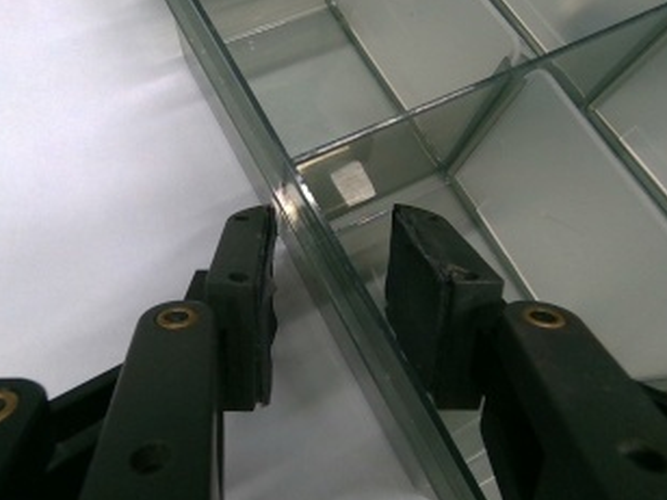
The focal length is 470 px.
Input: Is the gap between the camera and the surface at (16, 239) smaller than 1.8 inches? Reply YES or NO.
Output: NO
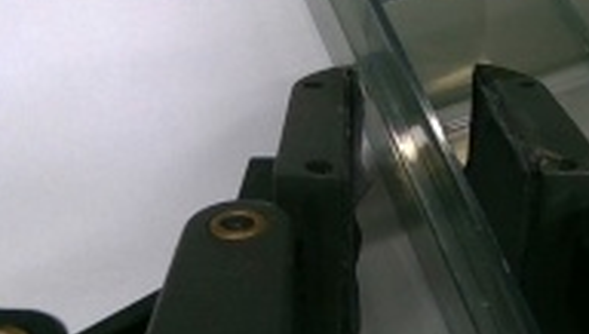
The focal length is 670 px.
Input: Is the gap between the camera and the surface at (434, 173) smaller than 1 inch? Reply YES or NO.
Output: NO
